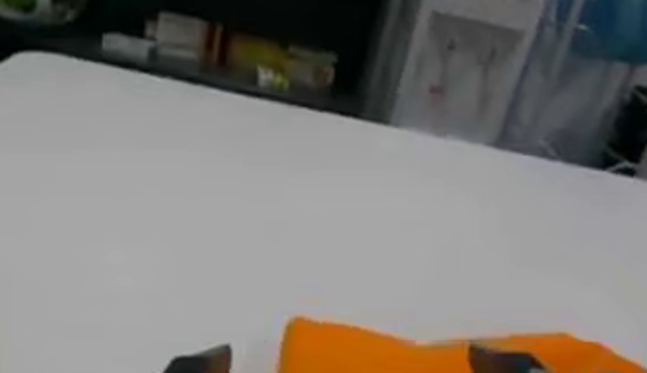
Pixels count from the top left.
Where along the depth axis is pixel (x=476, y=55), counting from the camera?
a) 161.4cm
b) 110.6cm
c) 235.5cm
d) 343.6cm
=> a)
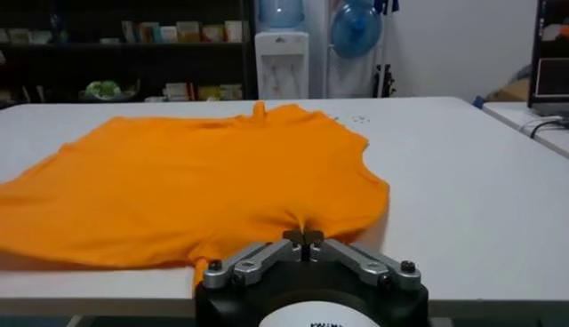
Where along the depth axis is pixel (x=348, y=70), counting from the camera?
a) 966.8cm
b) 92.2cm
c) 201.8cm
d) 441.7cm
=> c)
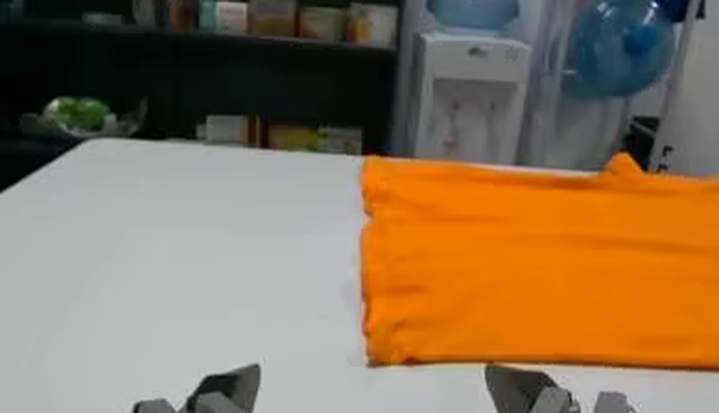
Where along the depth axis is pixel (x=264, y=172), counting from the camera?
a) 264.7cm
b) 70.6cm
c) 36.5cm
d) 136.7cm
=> b)
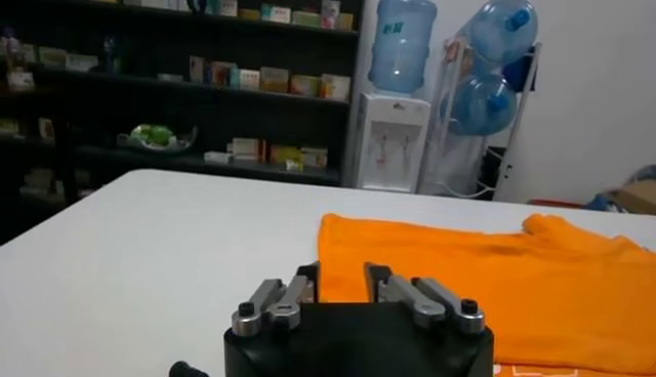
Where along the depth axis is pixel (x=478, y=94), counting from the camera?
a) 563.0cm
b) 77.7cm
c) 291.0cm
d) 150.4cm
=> d)
